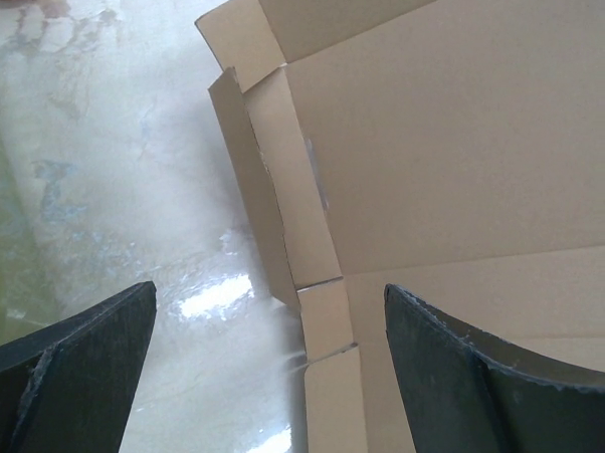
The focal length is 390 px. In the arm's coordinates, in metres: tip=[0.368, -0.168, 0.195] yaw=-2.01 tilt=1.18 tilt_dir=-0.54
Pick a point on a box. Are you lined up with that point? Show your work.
Box: at (414, 128)
Going straight down, the gripper lands at: (225, 328)
Error right in the picture ≈ 0.115 m
Error up in the picture ≈ 0.129 m
Picture right, in the arm's axes = (cos(yaw), sin(yaw)) = (cos(-2.01), sin(-2.01)) = (-0.425, -0.905)
Picture up, in the arm's axes = (-sin(yaw), cos(yaw)) = (0.905, -0.425)
Move = error right · picture right + error up · picture up = 0.115 · (-0.425, -0.905) + 0.129 · (0.905, -0.425) = (0.068, -0.159) m
Target = tip + move = (0.368, -0.168) + (0.068, -0.159) = (0.436, -0.327) m
Distance to move = √(0.068² + (-0.159)²) = 0.173 m
Lined up (within 0.02 m)? 0.173 ≥ 0.02, so no
